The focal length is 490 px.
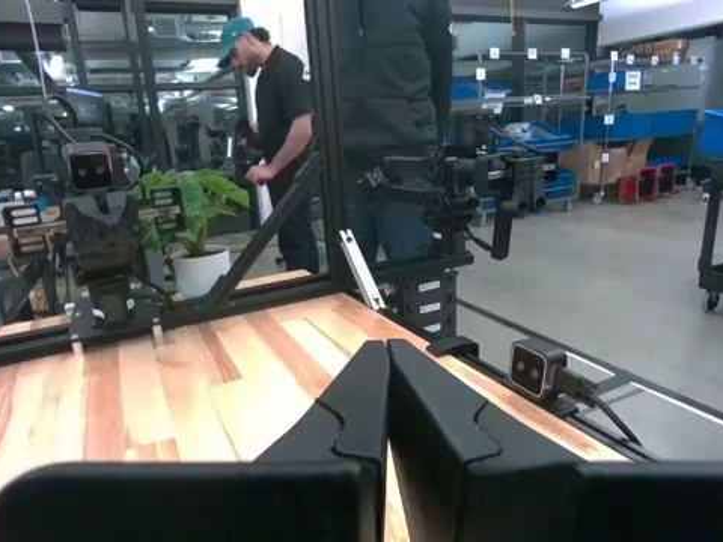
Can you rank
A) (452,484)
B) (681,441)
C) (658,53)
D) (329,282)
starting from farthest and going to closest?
(658,53) > (681,441) > (329,282) > (452,484)

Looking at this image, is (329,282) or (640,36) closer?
(329,282)

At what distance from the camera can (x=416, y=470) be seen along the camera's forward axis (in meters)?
0.079

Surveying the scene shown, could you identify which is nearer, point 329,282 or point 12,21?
point 329,282

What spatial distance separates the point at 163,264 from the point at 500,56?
15.699 ft

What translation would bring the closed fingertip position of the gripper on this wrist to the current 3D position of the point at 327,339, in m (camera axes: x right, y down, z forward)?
(-0.054, 0.074, 0.558)

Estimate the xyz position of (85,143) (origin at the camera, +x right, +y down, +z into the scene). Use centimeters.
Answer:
(-32.1, -14.8, 55.4)

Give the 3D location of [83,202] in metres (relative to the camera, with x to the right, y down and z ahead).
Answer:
(-0.310, -0.076, 0.532)

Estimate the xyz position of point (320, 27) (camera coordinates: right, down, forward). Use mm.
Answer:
(-63, -370, 742)

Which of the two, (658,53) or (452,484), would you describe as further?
(658,53)

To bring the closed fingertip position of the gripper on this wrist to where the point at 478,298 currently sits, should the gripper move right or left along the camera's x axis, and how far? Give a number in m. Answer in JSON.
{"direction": "right", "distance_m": 0.753}

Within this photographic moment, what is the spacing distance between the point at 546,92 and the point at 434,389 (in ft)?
18.604

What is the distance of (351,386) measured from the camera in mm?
80

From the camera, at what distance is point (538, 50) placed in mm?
4961

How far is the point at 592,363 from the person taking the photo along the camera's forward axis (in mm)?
2311

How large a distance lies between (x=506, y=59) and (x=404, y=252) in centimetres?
457.8

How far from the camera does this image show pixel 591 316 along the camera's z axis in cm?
282.8

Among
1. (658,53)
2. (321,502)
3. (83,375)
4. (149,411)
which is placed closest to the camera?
(321,502)

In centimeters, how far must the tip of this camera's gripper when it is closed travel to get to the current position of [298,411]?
41.3

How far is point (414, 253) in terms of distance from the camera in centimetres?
99.4

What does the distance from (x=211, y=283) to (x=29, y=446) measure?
400 mm

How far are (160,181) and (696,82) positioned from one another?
235.89 inches

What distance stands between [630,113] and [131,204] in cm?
577.6

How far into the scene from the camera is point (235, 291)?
824mm

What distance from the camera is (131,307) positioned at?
718 mm

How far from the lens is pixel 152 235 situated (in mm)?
757

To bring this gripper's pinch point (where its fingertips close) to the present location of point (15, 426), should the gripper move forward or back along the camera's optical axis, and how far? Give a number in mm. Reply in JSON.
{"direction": "forward", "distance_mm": 384}
